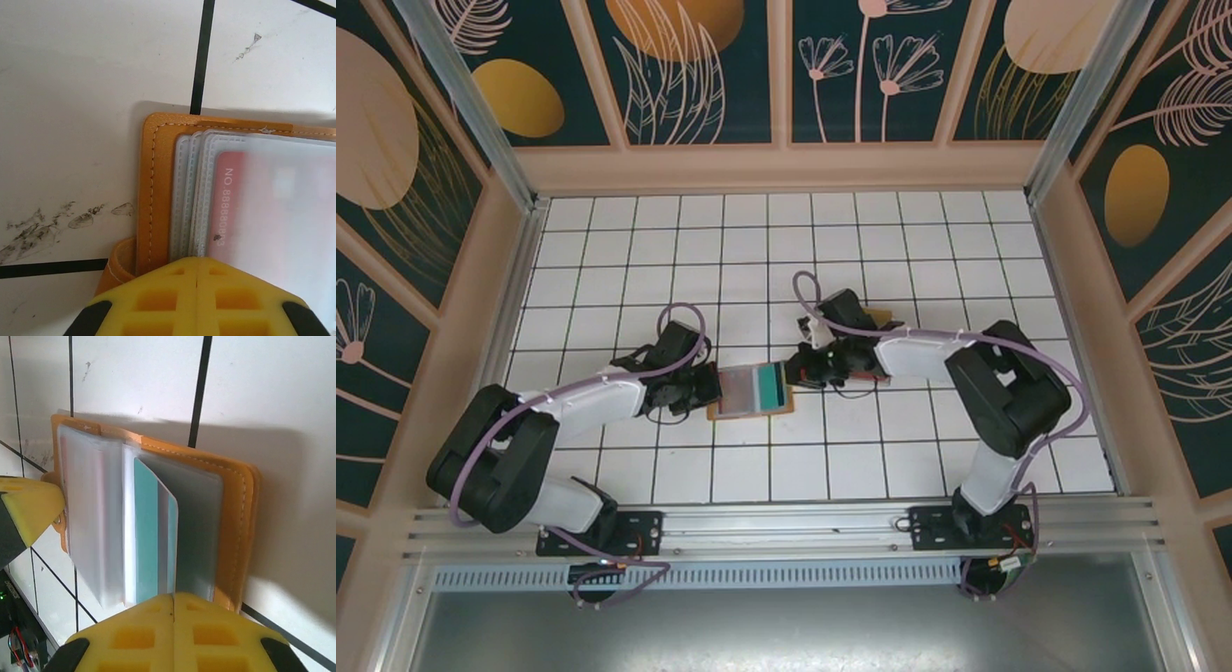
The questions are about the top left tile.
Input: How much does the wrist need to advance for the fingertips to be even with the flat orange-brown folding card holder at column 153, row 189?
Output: Roughly 0.7 centimetres.
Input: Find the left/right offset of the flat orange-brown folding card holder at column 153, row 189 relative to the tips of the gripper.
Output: It's 1.4 centimetres to the left.
